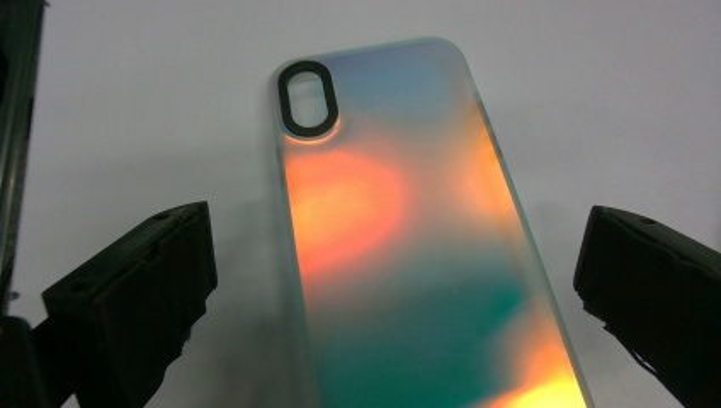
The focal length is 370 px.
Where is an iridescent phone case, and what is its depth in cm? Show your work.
Location: (408, 238)
Edges: (294, 262), (523, 217)
Apparent size = sqrt((523 - 294)^2 + (262 - 217)^2) = 233 px
Physical size ≈ 7.9 cm
Depth = focal length * physical size / apparent size = 370 * 7.9 / 233 = 12.5 cm
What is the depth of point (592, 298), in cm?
8.5
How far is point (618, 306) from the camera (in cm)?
7.8
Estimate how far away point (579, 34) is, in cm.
15.7
